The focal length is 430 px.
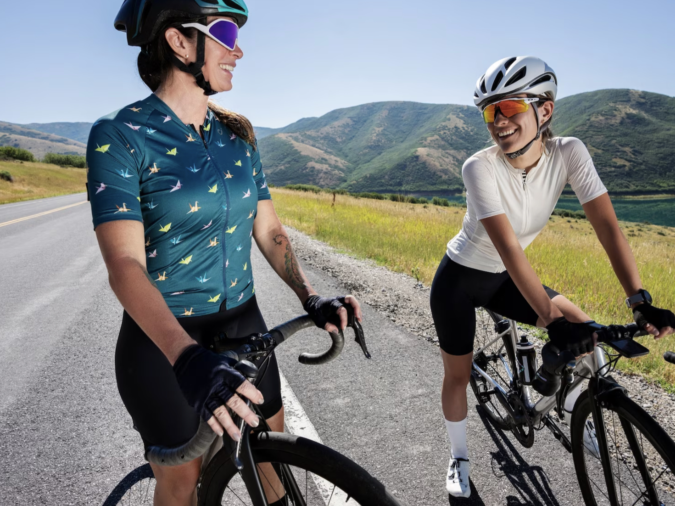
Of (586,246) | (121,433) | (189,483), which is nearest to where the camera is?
(189,483)

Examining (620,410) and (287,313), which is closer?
(620,410)

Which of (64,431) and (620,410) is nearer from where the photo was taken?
(620,410)

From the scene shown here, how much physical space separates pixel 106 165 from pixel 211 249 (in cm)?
43

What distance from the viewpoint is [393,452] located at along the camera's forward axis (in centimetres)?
275

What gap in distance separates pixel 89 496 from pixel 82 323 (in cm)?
353

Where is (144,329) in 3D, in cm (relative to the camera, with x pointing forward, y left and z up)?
(119, 54, -21)

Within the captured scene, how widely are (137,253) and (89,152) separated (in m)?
0.33

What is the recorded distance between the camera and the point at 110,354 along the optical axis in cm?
445

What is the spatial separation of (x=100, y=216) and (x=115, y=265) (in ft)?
0.48

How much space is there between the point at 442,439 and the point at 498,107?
2.17m

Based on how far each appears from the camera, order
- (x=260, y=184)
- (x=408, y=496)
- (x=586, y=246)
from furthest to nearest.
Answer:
(x=586, y=246), (x=408, y=496), (x=260, y=184)

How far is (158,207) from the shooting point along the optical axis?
53.6 inches

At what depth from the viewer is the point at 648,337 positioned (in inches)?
177

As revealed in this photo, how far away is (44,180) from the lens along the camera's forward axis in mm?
48562

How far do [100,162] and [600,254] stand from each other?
10.7 m

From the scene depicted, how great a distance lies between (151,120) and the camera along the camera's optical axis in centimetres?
142

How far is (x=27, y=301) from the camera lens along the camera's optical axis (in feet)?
21.2

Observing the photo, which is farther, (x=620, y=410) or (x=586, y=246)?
(x=586, y=246)

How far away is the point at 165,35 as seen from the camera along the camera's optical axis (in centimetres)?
147

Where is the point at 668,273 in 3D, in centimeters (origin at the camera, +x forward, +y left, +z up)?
(755, -584, -36)

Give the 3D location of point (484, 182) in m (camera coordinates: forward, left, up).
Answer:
(2.29, -0.79, 0.38)

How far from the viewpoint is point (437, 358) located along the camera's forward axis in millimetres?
4137
